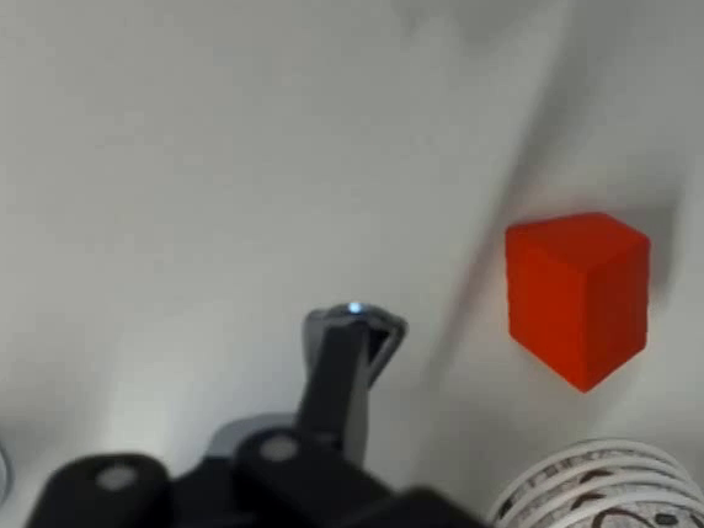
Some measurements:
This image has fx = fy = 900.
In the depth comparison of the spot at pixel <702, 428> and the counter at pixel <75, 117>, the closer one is the counter at pixel <75, 117>.
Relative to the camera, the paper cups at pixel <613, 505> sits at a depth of twenty-nine centimetres.
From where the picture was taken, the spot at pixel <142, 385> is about twenty-nine centimetres away.
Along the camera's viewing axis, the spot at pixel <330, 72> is twenty-five centimetres out.
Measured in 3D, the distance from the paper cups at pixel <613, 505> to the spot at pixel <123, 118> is twenty centimetres.
